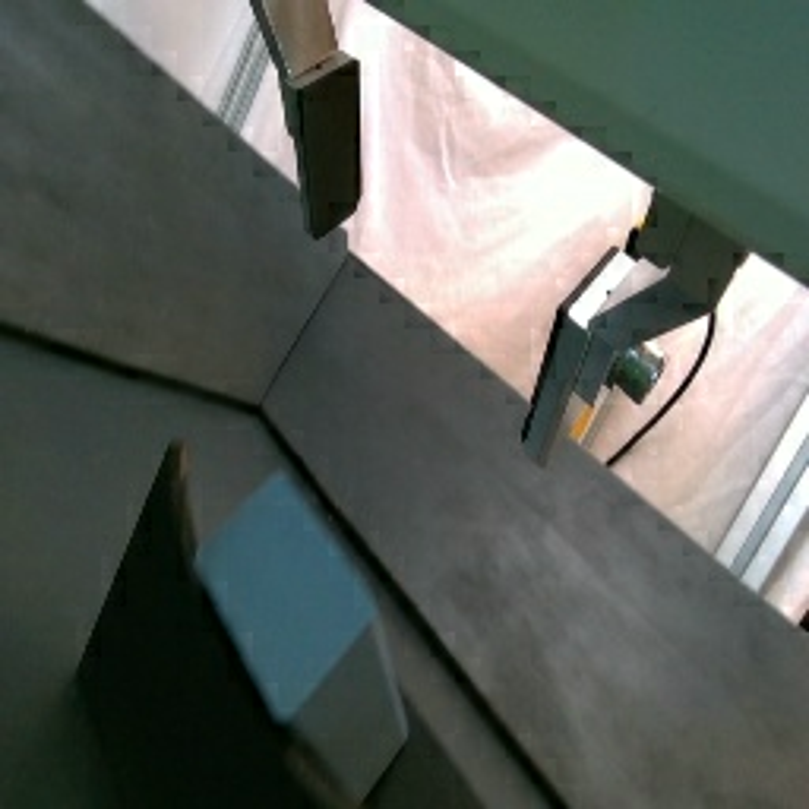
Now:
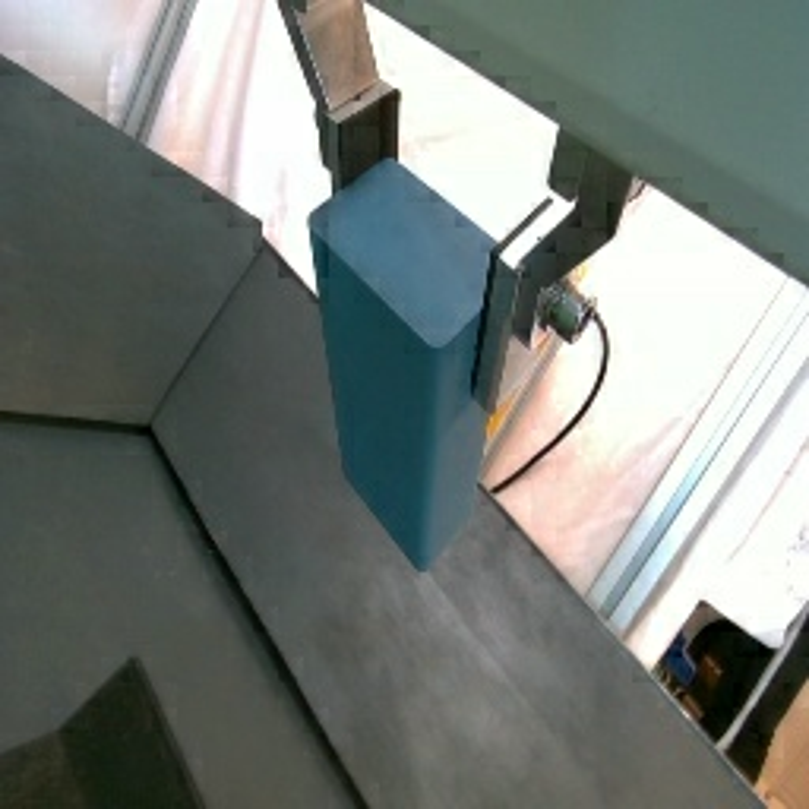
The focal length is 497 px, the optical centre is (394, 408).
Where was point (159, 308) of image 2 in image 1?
[268, 296]
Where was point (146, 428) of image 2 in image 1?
[257, 407]
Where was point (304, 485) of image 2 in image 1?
[419, 454]
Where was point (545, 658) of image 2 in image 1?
[687, 609]
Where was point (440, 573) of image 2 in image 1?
[566, 531]
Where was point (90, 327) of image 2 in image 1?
[213, 304]
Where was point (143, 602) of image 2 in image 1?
hidden
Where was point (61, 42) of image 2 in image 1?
hidden
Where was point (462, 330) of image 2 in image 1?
moved
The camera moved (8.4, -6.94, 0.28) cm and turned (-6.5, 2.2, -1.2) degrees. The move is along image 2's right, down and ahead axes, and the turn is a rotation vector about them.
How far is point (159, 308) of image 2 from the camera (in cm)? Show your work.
In image 1: (268, 296)
Lens distortion: small, but non-square pixels can throw off triangulation
Estimated depth ~ 47.2 cm
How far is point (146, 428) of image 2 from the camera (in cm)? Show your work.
In image 1: (257, 407)
Lens distortion: small
With the camera's turn undone = (257, 407) rotated by (6.5, -2.2, 1.2) degrees = (236, 347)
Shift in x = 236 - 146 = 90 px
Pixels from centre = 236 - 394 = -158 px
Depth = (focal length * move right - pixels from centre * move ahead) / shift = (497 * 8.4 - (-158) * 0.28) / 90 = (4174.8 - (-44.24)) / 90 = 4219.04 / 90 = 46.9 cm
